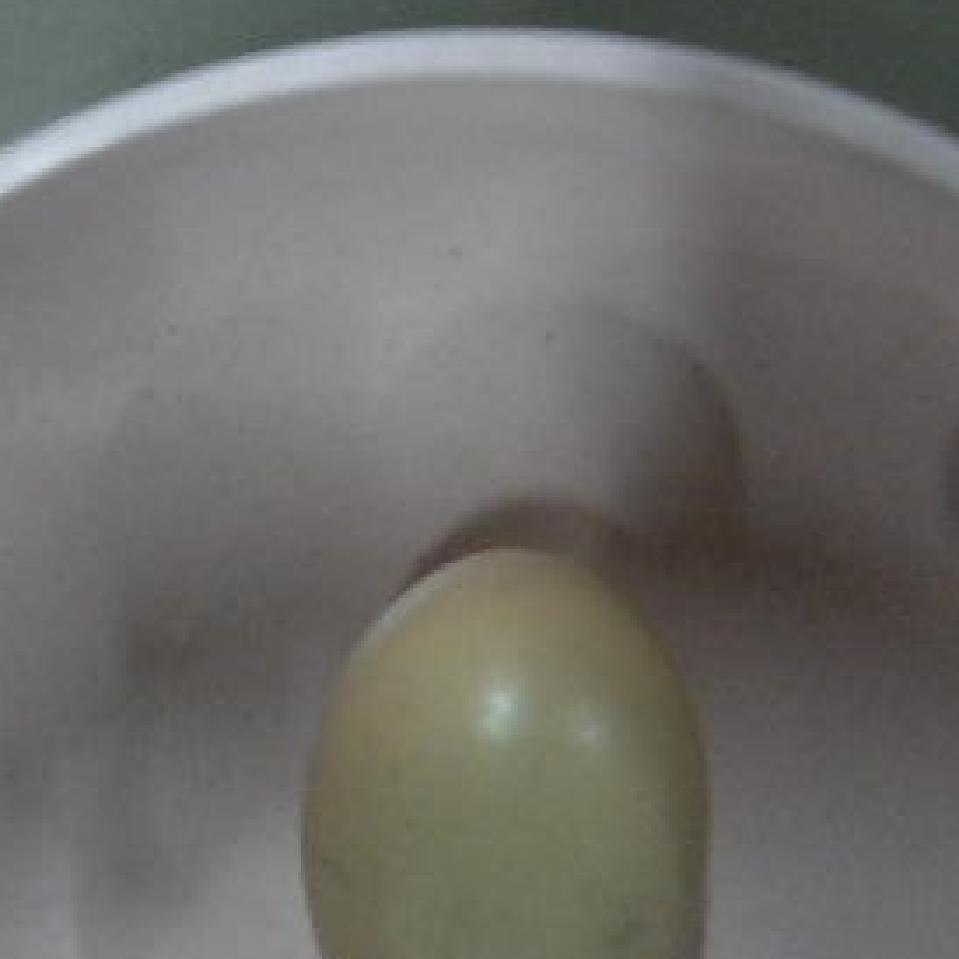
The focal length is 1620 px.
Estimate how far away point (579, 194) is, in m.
0.142
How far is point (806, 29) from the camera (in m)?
0.180
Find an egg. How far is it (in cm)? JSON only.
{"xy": [512, 778], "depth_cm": 16.0}
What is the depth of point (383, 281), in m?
0.162
